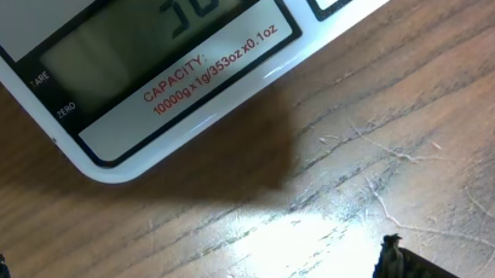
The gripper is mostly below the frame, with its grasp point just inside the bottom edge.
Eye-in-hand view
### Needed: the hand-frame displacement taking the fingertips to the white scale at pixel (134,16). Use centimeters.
1.4 cm left; 5.4 cm up; 3.4 cm forward

